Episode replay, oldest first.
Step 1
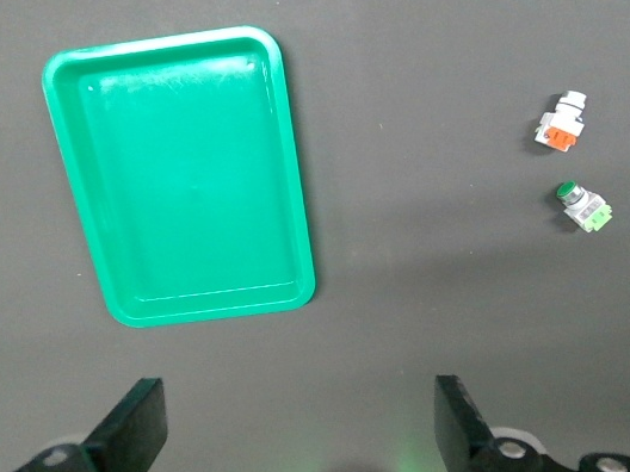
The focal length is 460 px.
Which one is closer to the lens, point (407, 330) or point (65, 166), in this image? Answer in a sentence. In the comparison between point (407, 330) and point (65, 166), the closer to the camera is point (65, 166).
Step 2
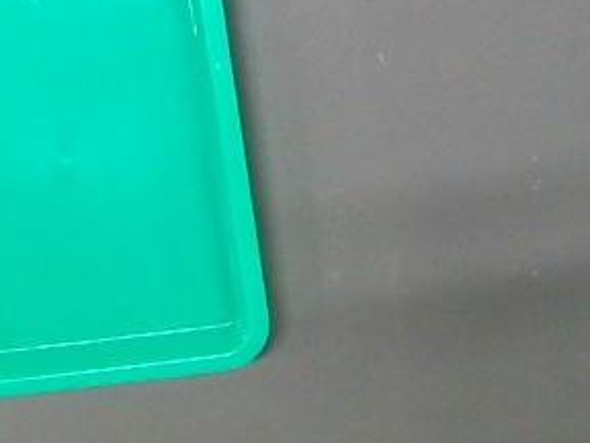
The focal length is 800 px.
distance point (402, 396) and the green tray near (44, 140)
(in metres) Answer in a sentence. The direct distance between point (402, 396) and the green tray near (44, 140) works out to 0.331 m.
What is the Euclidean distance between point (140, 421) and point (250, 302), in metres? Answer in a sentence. The straight-line distance between point (140, 421) and point (250, 302) is 0.146 m.
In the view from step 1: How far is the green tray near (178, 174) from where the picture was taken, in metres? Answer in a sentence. Seen from the camera, the green tray near (178, 174) lies at a depth of 0.560 m.
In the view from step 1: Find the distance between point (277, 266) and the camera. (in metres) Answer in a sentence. The distance between the lens and point (277, 266) is 0.591 m.
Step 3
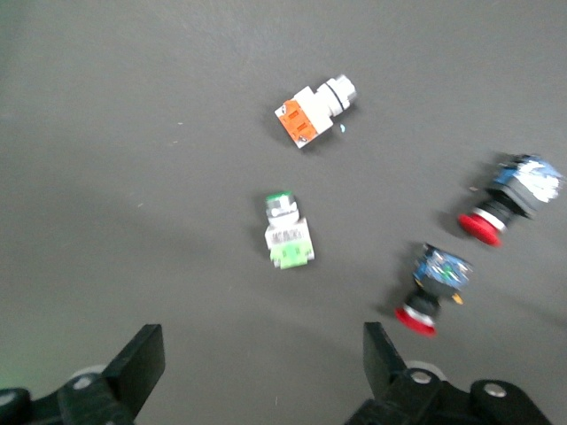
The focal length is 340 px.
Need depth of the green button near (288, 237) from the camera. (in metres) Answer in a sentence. From where the picture was taken, the green button near (288, 237) is about 0.295 m away.
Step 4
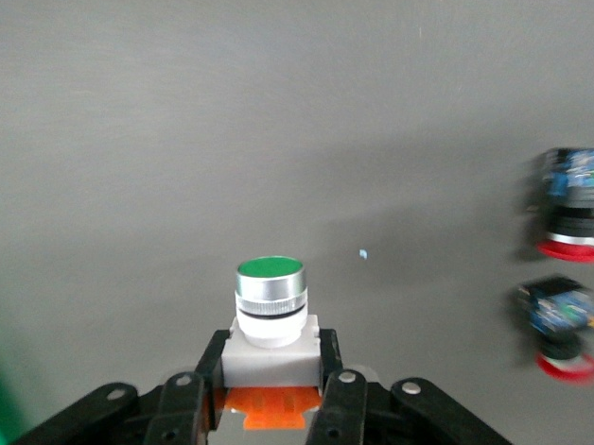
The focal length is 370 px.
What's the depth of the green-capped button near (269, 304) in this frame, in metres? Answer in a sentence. The distance between the lens and the green-capped button near (269, 304) is 0.133 m.
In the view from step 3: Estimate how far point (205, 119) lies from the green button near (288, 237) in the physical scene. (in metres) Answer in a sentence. The distance separating the green button near (288, 237) and point (205, 119) is roughly 0.128 m.
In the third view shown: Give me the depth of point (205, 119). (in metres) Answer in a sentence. The camera sees point (205, 119) at a depth of 0.306 m.
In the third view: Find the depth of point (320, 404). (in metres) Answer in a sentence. Measured from the camera, point (320, 404) is 0.358 m away.
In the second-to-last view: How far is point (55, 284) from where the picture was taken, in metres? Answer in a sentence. The z-distance from the camera to point (55, 284) is 0.346 m.
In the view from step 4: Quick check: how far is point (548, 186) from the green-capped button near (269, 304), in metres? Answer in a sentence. The distance from point (548, 186) to the green-capped button near (269, 304) is 0.240 m.
